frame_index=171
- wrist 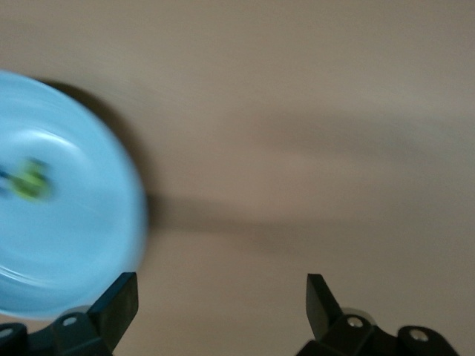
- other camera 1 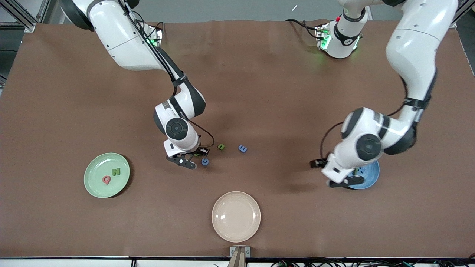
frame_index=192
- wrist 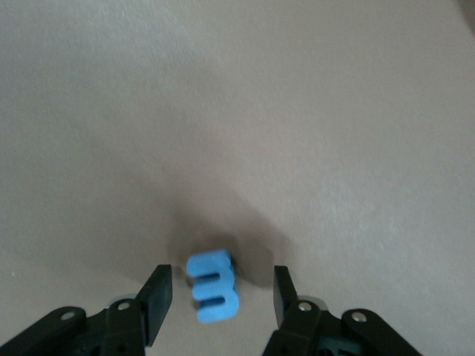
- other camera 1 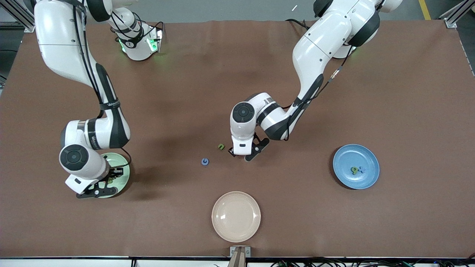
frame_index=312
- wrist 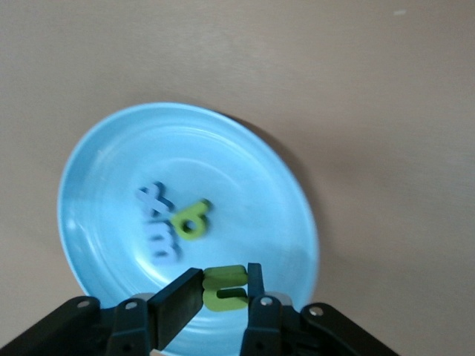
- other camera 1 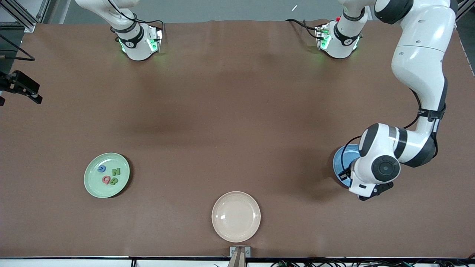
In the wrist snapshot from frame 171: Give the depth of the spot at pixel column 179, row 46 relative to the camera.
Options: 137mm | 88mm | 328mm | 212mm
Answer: 212mm
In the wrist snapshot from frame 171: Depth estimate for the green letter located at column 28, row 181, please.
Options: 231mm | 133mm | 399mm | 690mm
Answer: 231mm
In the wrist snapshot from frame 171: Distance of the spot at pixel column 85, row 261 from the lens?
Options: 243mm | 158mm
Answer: 243mm
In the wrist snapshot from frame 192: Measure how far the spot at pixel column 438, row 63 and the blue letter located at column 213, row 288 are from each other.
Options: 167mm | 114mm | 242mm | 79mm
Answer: 167mm
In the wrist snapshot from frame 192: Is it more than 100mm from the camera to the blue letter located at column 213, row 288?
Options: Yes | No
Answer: Yes
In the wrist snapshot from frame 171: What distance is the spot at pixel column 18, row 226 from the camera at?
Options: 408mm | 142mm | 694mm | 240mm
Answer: 240mm
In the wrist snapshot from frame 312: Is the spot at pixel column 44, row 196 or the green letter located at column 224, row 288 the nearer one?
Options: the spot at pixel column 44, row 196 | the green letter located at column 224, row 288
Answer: the green letter located at column 224, row 288
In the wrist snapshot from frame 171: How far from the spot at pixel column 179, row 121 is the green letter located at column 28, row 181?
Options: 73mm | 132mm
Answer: 132mm
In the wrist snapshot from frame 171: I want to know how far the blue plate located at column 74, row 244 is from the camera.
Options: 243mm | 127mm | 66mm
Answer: 243mm
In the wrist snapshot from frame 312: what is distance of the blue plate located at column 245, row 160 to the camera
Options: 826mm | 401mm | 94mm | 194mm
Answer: 194mm
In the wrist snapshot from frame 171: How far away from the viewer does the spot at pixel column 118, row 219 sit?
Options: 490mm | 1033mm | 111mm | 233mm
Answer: 233mm
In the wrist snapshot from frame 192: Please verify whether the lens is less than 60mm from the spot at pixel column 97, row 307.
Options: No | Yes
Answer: No
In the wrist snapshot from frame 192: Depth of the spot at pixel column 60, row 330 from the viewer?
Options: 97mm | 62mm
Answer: 97mm
